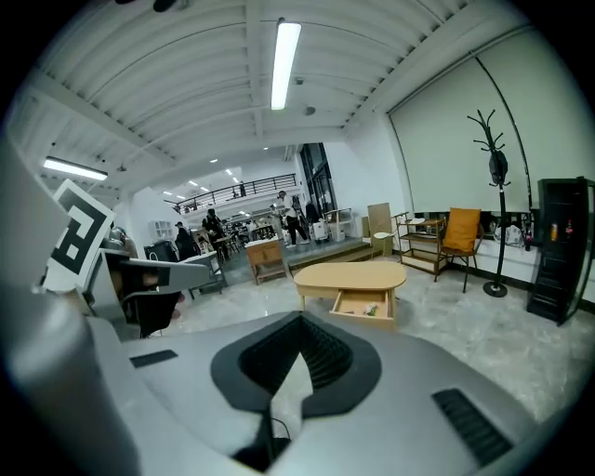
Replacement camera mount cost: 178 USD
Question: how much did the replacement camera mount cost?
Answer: 178 USD

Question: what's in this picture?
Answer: A wide fisheye view from a gripper of a large indoor room with a wooden table, chairs, a black coat stand, a dark cabinet and people in the background.

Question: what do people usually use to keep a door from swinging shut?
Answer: a doorstop

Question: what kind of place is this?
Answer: It's a large indoor room with a shiny tiled floor and a white ceiling.

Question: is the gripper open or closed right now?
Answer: I can't tell for sure, because the fingers aren't clearly visible in this view.

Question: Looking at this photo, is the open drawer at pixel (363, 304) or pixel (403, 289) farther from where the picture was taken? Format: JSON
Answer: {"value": "pixel (403, 289)"}

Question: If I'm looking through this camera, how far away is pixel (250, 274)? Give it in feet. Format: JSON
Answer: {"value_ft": 9.1}

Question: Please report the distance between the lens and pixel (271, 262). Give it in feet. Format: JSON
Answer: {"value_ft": 9.0}

